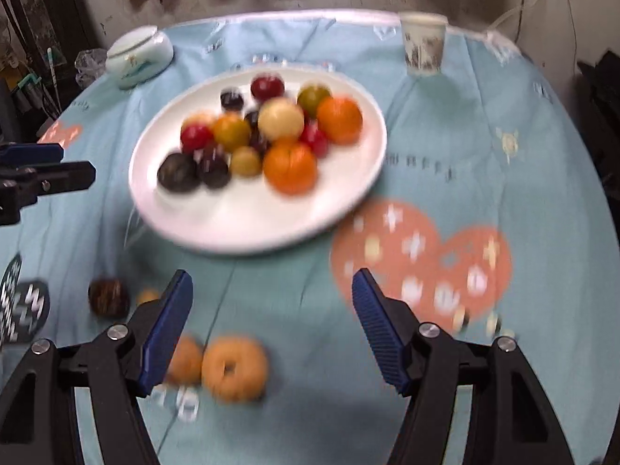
<question>With x increasing rightward in the image, would sorting the list [the smooth tan round fruit @ (281, 119), the dark wrinkled fruit @ (178, 170)] by ascending x leave it unchanged?</question>
<answer>no</answer>
<question>For an observer opposite the camera and looking at it, does the smooth tan round fruit @ (281, 119) appear to the left of the dark wrinkled fruit @ (178, 170)?</question>
<answer>yes</answer>
